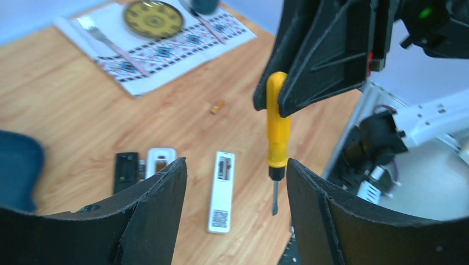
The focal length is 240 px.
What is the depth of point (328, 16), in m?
0.154
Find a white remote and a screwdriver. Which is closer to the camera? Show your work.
White remote: at (222, 190), depth ≈ 43.4 cm
Screwdriver: at (278, 138), depth ≈ 18.1 cm
Depths: 18.1 < 43.4
Answer: screwdriver
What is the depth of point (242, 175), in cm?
47.9
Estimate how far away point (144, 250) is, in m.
0.079
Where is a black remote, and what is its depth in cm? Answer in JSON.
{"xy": [126, 172], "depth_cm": 41.8}
